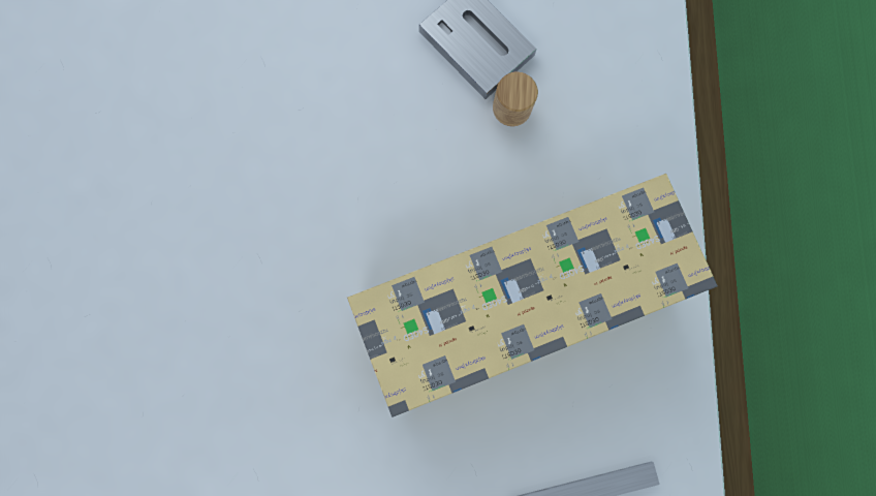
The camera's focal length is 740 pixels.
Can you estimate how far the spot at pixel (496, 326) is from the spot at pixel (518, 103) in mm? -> 205
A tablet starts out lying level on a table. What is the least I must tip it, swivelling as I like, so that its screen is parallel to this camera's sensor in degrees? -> 9
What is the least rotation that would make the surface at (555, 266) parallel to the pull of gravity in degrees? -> 90
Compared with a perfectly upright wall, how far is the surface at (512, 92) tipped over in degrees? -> 90
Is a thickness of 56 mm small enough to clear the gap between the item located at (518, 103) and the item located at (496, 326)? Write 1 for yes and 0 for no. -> 1
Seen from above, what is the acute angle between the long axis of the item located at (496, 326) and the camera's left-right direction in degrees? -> 22
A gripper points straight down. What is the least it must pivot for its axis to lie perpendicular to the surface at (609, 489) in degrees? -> 0
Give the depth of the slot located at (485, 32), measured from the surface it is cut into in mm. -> 9
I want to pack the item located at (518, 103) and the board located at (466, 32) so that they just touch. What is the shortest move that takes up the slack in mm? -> 5
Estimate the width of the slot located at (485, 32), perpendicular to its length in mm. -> 11
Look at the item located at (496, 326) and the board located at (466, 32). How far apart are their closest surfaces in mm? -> 137
